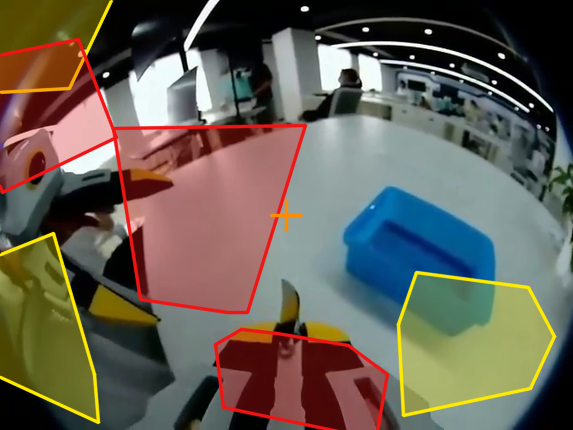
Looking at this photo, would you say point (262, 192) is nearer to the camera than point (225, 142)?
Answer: Yes.
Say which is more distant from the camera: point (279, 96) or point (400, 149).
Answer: Point (279, 96).
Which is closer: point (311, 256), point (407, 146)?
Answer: Point (311, 256).
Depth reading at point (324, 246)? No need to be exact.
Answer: 9 inches.
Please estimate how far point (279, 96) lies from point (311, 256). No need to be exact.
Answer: 167 inches.
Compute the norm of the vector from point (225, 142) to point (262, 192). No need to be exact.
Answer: 90 inches.
